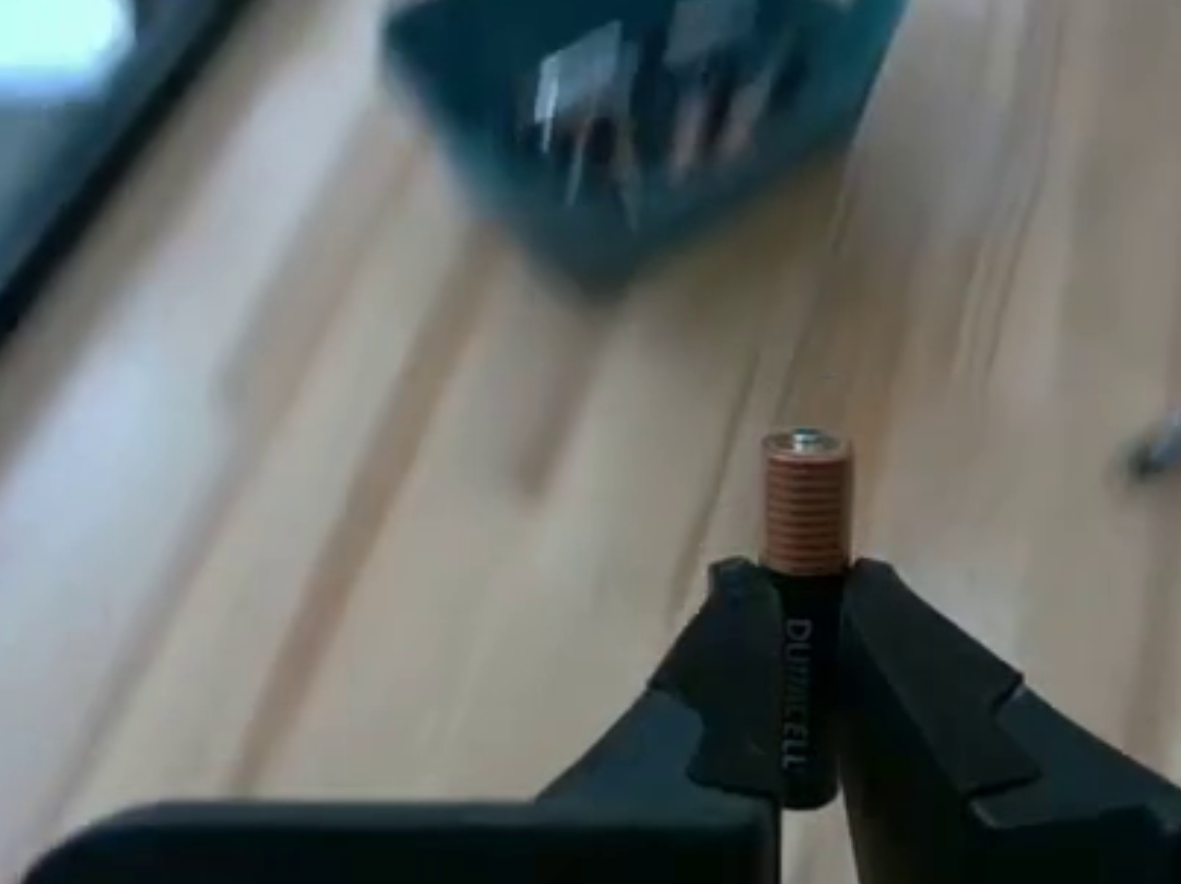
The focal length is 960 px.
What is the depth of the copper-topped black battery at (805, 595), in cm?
9.7
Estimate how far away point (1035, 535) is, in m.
0.27
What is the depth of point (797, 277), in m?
0.31
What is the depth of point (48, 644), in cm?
25.7
